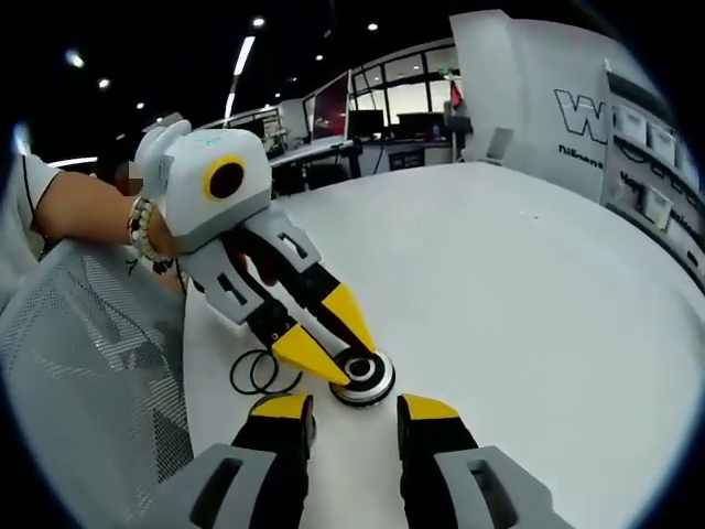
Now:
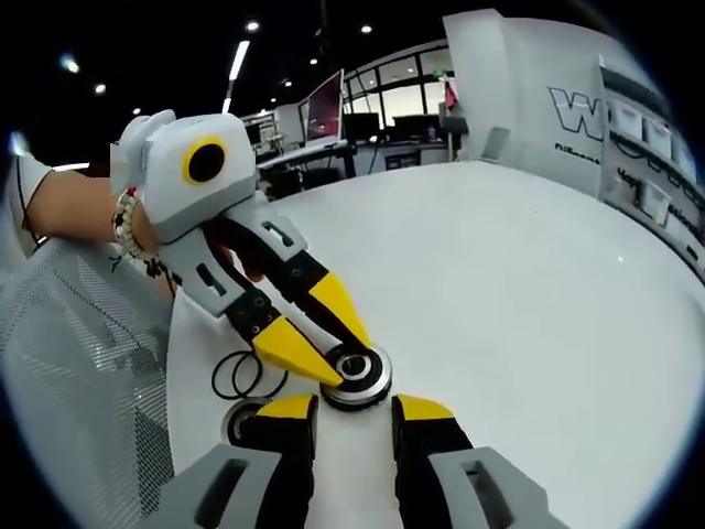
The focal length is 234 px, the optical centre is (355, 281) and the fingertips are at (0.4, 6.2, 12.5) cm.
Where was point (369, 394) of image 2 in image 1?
[373, 393]
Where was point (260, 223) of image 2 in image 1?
[276, 234]
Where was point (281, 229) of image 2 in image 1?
[295, 240]
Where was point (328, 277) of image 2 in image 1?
[340, 288]
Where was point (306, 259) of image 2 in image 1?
[320, 271]
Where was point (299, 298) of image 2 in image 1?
[311, 306]
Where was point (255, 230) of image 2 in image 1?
[271, 241]
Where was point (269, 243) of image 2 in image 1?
[284, 253]
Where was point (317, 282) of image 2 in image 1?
[329, 293]
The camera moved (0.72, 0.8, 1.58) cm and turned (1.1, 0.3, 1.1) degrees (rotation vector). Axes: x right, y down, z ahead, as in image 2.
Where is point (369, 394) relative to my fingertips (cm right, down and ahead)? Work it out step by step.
In image 1: (373, 393)
Lens distortion: too large to triangulate
Depth by eye ≈ 11.1 cm
Right of the camera ≈ 0.7 cm
Down from the camera ≈ 5.9 cm
Offset = (right, down, depth) - fingertips = (0.7, 5.9, 11.1) - (0.4, 6.2, 12.5) = (0.3, -0.3, -1.4) cm
Between the fingers? yes
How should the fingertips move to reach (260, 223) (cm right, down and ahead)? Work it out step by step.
In image 1: (276, 234)
Lens distortion: too large to triangulate
Depth by eye ≈ 13.6 cm
Right of the camera ≈ -6.0 cm
Down from the camera ≈ -3.7 cm
Offset = (right, down, depth) - fingertips = (-6.0, -3.7, 13.6) - (0.4, 6.2, 12.5) = (-6.4, -9.9, 1.1) cm
Between the fingers? no
